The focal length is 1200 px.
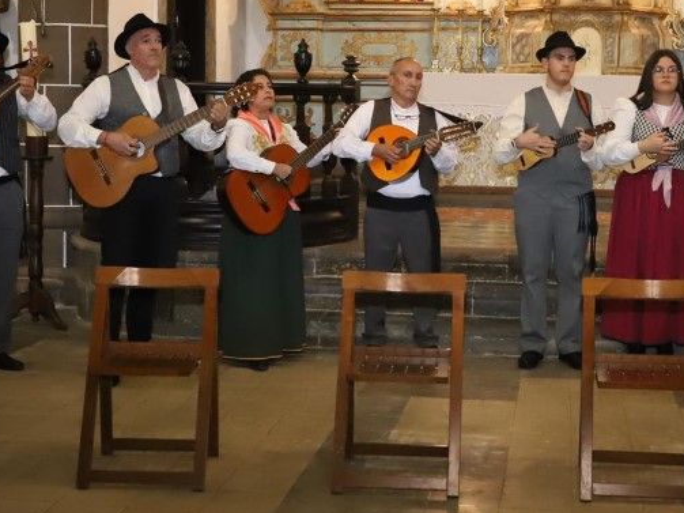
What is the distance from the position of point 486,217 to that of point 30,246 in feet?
12.5

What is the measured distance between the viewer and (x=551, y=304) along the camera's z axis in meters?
7.48

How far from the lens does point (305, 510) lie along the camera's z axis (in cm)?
458

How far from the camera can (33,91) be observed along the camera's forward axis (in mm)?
6261

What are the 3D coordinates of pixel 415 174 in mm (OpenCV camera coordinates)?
(405, -448, 6535)

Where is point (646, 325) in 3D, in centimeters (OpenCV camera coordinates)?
(168, 38, 656)

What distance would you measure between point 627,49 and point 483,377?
21.9 ft

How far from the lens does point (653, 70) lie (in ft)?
21.0

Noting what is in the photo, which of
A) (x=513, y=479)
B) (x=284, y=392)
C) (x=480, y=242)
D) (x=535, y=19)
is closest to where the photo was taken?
(x=513, y=479)

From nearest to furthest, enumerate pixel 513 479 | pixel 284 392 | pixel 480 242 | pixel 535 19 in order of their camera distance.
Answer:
pixel 513 479 → pixel 284 392 → pixel 480 242 → pixel 535 19

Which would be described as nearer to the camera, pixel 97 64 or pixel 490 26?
pixel 97 64

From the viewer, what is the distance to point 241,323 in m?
6.71

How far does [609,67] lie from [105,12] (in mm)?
5640

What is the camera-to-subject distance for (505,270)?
765 cm

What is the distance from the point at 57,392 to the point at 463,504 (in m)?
2.56

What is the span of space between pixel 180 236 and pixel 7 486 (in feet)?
11.2

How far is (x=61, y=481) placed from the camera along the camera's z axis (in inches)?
195

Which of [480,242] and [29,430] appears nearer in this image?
[29,430]

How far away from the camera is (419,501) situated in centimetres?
467

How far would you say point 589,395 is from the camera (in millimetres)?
4598

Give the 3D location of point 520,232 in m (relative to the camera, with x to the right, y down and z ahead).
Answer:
(1.01, -0.14, 6.72)

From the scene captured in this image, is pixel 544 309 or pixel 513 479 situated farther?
pixel 544 309

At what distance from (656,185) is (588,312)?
2.21 meters
